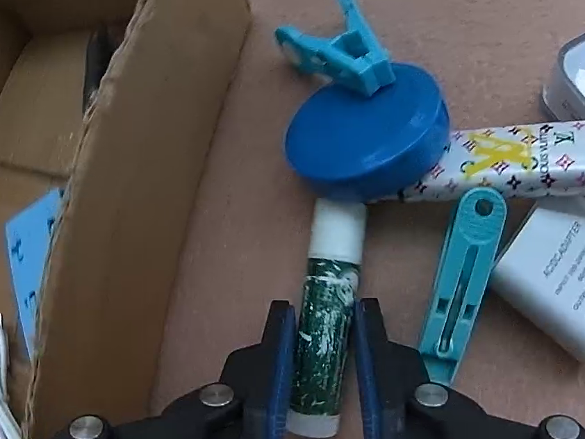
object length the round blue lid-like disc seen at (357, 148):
4.7 cm.
